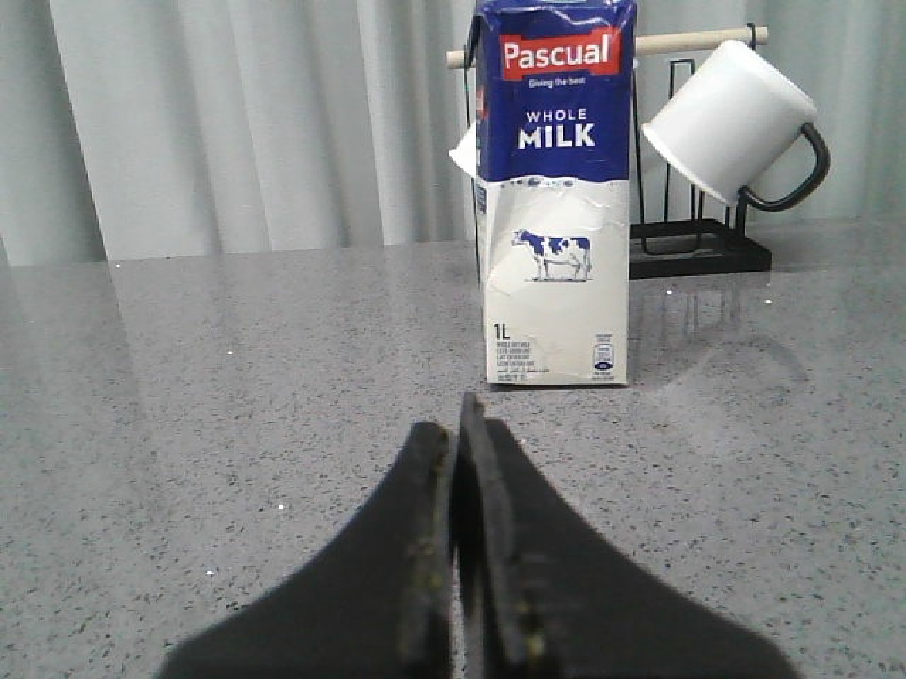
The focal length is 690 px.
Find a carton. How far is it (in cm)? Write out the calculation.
Pixel: (552, 60)
Edge pixels: (477, 192), (627, 192)
Size in pixels = 627 - 477 = 150 px
True size ~ 7.3 cm
Distance from the camera = focal length * true size / size in pixels = 690 * 7.3 / 150 = 33.6 cm
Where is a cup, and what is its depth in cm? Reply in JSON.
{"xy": [738, 113], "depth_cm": 47.6}
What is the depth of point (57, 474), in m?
0.33
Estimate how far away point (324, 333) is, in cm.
48.3
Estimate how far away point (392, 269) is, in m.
0.63
